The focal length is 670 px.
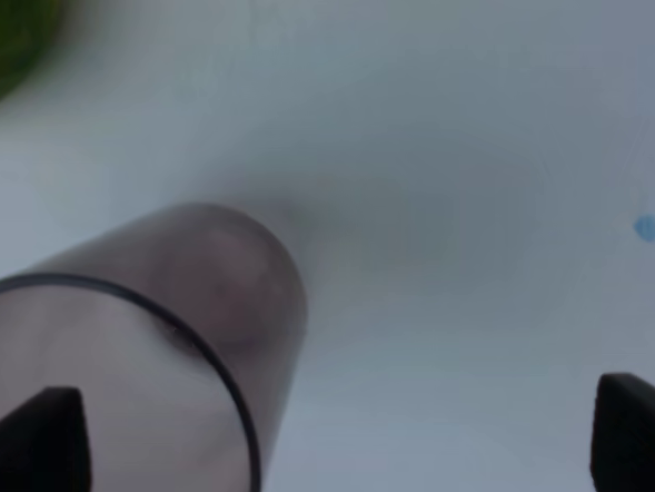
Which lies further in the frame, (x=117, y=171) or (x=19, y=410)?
(x=117, y=171)

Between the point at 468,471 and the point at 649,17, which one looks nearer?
the point at 649,17

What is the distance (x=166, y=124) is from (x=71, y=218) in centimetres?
4.4

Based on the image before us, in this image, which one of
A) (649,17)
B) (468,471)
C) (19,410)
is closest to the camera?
(19,410)

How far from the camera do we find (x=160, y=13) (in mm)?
197

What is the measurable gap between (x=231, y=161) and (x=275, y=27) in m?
0.041

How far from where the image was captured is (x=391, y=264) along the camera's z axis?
208mm

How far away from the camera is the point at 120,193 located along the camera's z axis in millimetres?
210

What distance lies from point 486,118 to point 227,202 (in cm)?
8.2

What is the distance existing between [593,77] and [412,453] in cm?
12.8

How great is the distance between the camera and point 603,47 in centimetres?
19.0

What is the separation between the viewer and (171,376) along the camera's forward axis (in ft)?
0.707

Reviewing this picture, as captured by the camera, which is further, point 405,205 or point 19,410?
point 405,205

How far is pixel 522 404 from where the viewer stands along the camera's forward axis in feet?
0.700

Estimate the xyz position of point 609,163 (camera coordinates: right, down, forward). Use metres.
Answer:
(0.081, -0.024, 0.196)

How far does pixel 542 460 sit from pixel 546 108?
110mm

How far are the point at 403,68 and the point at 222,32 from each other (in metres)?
0.054

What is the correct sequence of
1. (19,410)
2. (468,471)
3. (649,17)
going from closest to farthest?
1. (19,410)
2. (649,17)
3. (468,471)

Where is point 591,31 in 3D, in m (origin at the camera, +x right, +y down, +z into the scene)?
(0.073, -0.059, 0.189)

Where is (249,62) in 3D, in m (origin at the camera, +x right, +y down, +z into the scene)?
(-0.023, -0.054, 0.198)

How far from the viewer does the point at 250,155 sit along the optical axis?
0.670 ft

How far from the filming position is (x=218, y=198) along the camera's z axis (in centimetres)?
20.8

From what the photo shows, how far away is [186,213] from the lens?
0.674 ft
